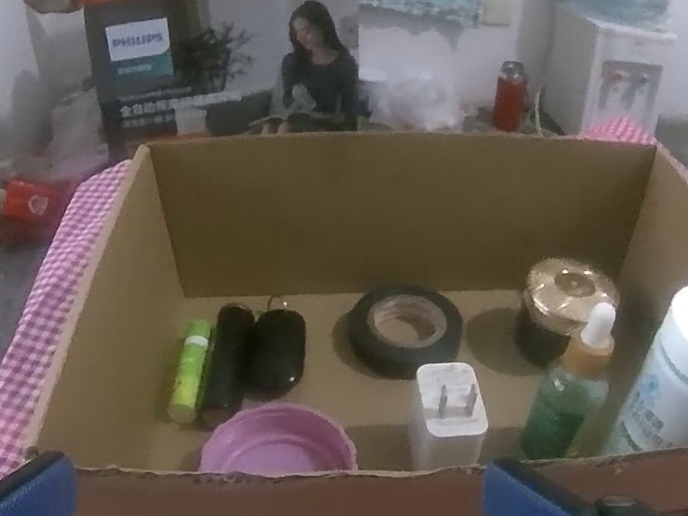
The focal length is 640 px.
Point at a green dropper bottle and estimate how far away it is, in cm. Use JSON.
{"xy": [569, 395], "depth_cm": 25.9}
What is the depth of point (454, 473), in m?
0.176
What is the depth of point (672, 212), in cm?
30.9
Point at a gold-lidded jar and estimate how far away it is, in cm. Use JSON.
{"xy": [569, 298], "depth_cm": 32.4}
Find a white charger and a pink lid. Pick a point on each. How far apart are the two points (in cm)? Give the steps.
White charger: pixel (447, 420), depth ≈ 26.5 cm
Pink lid: pixel (278, 441), depth ≈ 30.5 cm
Gap in the image plane ≈ 7.5 cm
Depth gap = 30.5 − 26.5 = 4.0 cm
Straight-line distance = √(gap in the image plane² + depth gap²) = √(7.5² + 4.0²) = 8.5 cm
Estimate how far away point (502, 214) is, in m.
0.358
